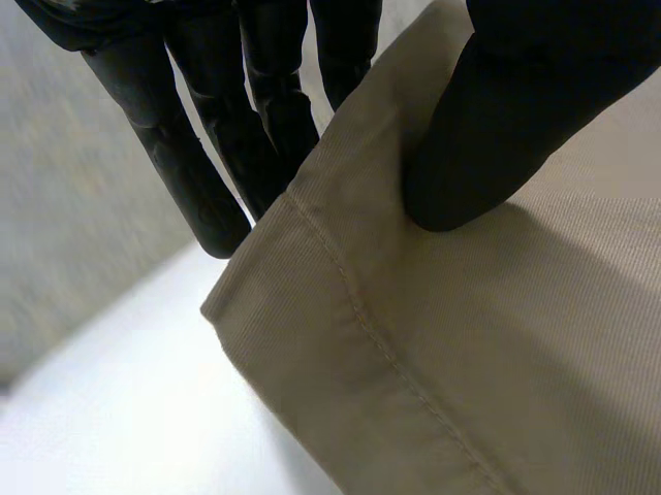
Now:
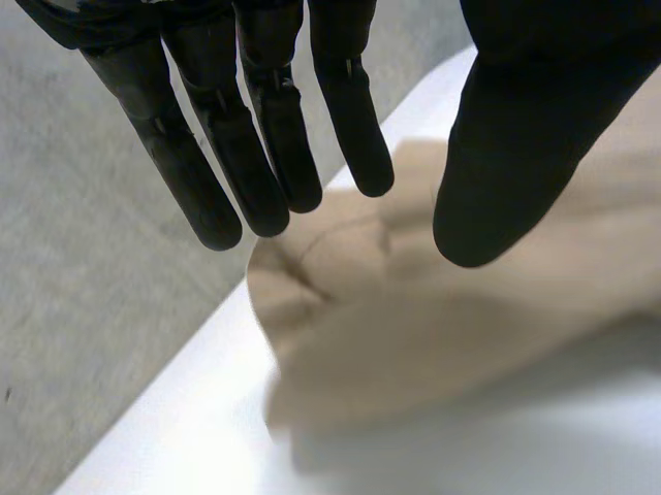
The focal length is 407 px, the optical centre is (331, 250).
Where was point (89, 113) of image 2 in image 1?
out of view
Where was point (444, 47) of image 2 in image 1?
out of view
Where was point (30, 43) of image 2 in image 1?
out of view
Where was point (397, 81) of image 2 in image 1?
out of view
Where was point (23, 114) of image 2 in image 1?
out of view
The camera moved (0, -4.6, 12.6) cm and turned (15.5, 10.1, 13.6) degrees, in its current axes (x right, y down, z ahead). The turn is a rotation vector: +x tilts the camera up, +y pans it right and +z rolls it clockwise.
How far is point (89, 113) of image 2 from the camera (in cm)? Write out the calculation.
Same point in image 1: out of view, so can't triangulate
Estimated depth ≈ 46.4 cm
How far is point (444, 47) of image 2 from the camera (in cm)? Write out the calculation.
Same point in image 1: out of view, so can't triangulate
Estimated depth ≈ 91.0 cm
